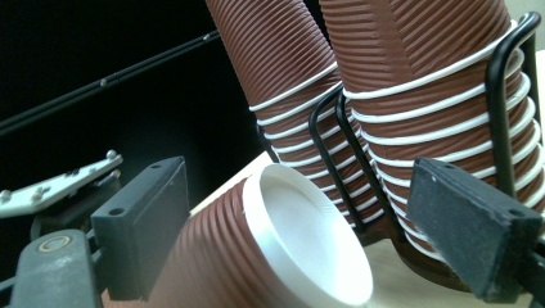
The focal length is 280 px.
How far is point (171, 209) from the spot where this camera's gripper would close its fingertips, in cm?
4.8

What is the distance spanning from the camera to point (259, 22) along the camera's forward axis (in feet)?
0.68

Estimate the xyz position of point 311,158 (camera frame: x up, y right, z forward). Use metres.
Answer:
(-0.003, 0.032, 0.221)

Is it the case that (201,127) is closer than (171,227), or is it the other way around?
(171,227)

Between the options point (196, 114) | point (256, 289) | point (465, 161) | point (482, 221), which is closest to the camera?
point (482, 221)

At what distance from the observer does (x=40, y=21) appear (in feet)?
3.28

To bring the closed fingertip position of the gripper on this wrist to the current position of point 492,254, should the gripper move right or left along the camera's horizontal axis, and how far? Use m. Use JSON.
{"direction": "right", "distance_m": 0.041}

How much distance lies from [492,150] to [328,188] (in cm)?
11.7

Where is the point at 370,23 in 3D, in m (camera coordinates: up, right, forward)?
(0.062, 0.047, 0.131)

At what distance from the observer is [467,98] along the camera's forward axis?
0.12m

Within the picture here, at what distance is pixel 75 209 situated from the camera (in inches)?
6.87

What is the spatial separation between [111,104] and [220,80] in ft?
1.73

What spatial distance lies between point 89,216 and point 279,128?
14.6 centimetres

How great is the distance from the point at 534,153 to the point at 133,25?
4.552 feet

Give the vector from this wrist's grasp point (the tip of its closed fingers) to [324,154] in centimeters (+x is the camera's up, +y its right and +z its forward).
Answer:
(0.8, 3.1, 9.9)

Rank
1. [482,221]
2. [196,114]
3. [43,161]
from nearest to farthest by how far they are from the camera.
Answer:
[482,221]
[43,161]
[196,114]

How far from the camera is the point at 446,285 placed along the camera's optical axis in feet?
0.56

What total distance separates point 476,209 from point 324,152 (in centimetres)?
14.5

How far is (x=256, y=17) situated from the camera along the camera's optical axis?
0.678ft

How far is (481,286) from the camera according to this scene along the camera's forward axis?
6.6 cm

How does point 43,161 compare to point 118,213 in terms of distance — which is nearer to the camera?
point 118,213

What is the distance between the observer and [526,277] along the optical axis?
0.06 m

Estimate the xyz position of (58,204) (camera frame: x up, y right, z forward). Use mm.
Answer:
(-31, -130, 169)

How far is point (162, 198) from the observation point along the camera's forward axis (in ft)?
0.26

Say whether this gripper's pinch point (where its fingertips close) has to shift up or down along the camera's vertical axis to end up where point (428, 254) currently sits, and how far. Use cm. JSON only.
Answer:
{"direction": "down", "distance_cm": 5.7}

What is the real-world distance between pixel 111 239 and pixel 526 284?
3.68 inches

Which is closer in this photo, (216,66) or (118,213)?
(118,213)
